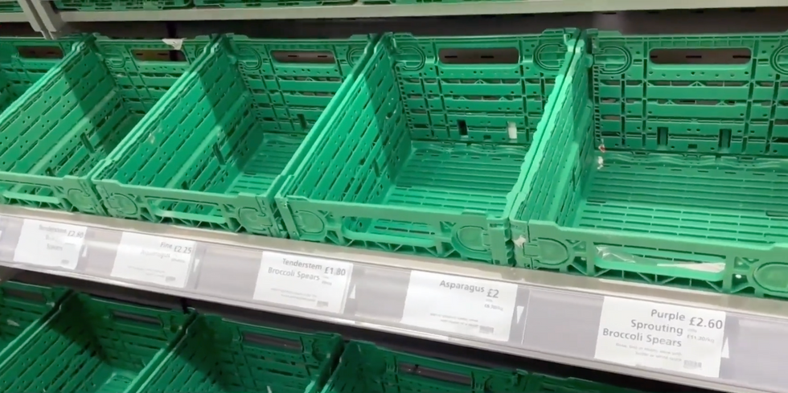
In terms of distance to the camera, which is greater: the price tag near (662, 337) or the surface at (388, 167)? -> the surface at (388, 167)
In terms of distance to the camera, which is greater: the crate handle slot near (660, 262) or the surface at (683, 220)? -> the surface at (683, 220)
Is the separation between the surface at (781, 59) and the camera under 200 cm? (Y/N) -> Y
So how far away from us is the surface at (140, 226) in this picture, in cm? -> 114.6 cm
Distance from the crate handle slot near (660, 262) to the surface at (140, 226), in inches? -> 23.9 in
